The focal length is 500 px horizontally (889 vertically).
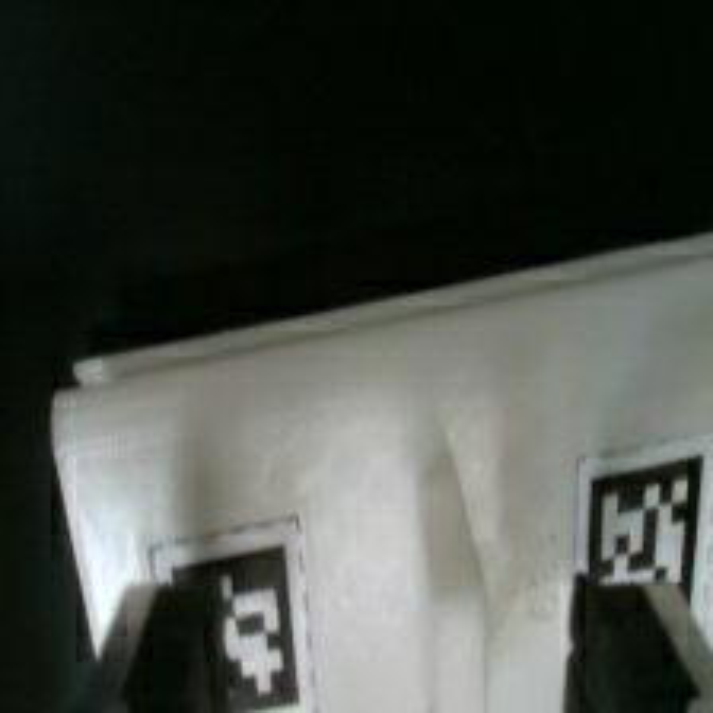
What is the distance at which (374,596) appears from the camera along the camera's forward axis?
92mm

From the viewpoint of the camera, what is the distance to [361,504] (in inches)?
3.47

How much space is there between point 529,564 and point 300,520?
4.1 cm

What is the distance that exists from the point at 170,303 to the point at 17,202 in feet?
0.087

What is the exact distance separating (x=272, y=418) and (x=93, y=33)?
45 mm

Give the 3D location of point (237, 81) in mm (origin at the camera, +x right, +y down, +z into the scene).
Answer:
(-21, -25, 84)

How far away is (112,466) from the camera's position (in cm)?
8.5

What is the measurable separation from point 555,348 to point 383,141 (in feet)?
0.115

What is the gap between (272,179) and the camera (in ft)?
0.286

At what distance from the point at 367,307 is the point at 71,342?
54mm

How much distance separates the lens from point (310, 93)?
85mm

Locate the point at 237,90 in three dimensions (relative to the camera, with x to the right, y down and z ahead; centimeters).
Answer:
(-2.1, -2.4, 8.4)

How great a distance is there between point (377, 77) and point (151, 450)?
2.04 inches

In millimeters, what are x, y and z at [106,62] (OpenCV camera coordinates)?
(-42, -26, 82)

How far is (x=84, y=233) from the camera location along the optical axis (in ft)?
0.287

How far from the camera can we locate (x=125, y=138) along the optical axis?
0.278 ft

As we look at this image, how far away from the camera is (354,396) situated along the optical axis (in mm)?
85

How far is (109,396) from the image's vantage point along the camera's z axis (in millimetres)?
83
